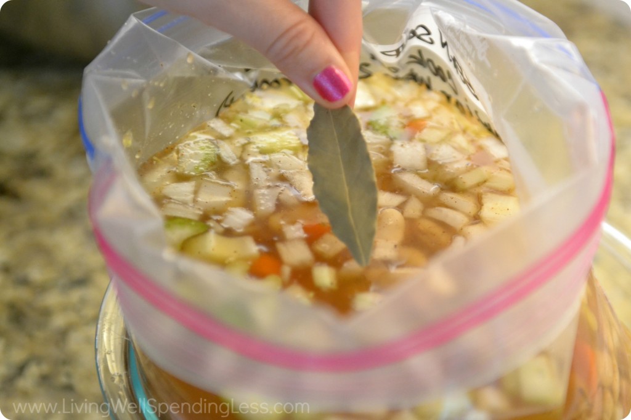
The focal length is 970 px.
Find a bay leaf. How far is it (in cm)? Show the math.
Position in the image: (343, 178)
Opposite edges: (326, 108), (363, 265)
Apparent size = √((363 - 326)² + (265 - 108)²) = 161 px
Actual size ≈ 5.8 cm
Depth = focal length × actual size / apparent size = 970 × 5.8 / 161 = 34.9 cm
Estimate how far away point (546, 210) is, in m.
0.289
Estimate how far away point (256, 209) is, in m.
0.387
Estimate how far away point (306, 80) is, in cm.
36.3
